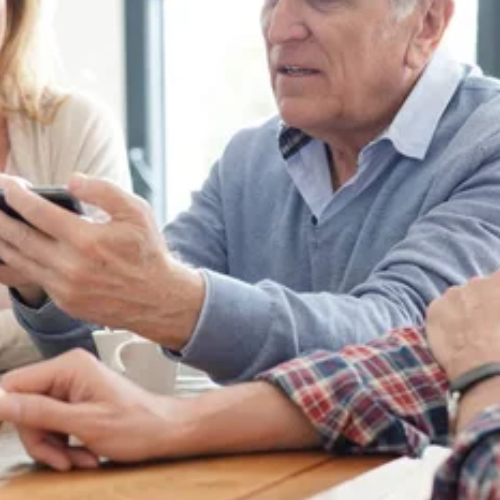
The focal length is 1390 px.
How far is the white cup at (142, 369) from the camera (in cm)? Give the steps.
Edge pixels: (115, 348), (176, 387)
True size ≈ 7.7 cm
Size in the image = √((176 - 115)² + (387 - 348)²) = 72 px
Depth = focal length × true size / size in the image = 1390 × 7.7 / 72 = 148.7 cm
